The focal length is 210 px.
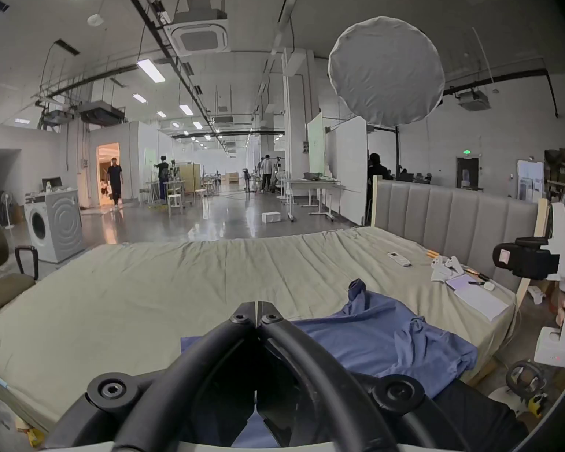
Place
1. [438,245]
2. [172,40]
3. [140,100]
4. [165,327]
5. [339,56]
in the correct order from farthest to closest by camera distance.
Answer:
1. [140,100]
2. [172,40]
3. [339,56]
4. [438,245]
5. [165,327]

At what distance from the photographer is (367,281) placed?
0.765 m

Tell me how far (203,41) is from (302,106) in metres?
4.012

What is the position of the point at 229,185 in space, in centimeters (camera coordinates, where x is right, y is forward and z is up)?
(-189.5, 723.8, 145.8)

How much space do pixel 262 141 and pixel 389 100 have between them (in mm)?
6803

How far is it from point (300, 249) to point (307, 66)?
274.91 inches

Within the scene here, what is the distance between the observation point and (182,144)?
6843mm

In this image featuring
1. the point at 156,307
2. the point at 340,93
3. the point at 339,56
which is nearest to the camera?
the point at 156,307

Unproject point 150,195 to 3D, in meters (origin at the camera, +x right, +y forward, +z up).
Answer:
(-4.062, 5.504, 0.901)

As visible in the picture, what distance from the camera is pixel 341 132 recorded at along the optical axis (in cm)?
360.2

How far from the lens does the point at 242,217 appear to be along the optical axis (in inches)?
162.20

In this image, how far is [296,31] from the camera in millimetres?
4228

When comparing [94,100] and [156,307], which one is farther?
[94,100]

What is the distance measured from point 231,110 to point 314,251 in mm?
8234

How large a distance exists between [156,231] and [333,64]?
3425 millimetres

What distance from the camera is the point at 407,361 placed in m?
0.355

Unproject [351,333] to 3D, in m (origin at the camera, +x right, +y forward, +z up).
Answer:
(0.191, 0.498, -0.285)

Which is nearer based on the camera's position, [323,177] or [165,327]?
[165,327]

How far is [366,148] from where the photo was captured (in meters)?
2.821

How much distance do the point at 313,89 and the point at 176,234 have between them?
19.683 ft

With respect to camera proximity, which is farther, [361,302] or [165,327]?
[361,302]

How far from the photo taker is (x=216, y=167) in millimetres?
7320

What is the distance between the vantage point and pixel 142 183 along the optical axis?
5.891 metres
